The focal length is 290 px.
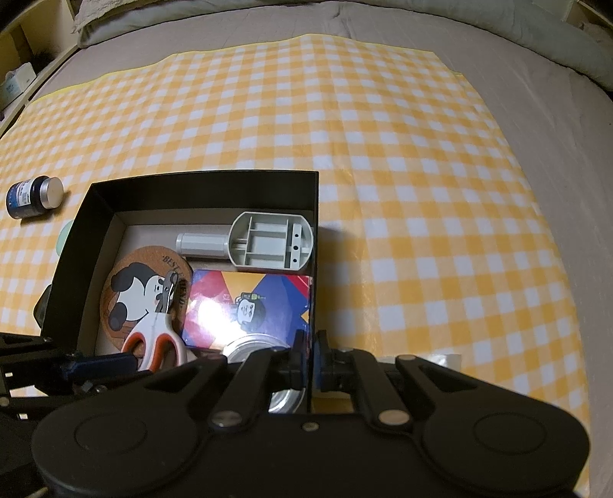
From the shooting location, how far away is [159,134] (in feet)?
0.99

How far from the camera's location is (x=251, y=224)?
0.22 metres

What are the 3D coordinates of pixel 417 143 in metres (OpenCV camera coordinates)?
(0.121, -0.142, 0.292)

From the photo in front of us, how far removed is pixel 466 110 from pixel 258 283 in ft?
1.27

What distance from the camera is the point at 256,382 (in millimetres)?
69

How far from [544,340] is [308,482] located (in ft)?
0.92

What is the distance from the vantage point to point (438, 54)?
416 millimetres

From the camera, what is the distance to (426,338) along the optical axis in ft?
0.67

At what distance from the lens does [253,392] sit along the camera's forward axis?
6.4 cm

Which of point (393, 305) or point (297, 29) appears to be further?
point (297, 29)

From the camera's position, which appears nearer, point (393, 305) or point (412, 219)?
point (393, 305)

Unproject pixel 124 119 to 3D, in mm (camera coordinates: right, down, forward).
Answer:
(-289, -226, 324)

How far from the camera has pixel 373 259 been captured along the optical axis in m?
0.23

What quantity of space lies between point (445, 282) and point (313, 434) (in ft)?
0.68

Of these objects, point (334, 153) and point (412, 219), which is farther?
point (334, 153)

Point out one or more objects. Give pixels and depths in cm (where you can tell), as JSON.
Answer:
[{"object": "silver cap", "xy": [52, 193]}, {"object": "scissors", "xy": [159, 337], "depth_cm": 18.4}, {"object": "cloth", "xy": [422, 192], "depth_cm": 26.3}, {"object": "coaster", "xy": [130, 291], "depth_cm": 20.7}]

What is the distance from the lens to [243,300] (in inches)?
7.66

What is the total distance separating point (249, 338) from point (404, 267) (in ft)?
0.45
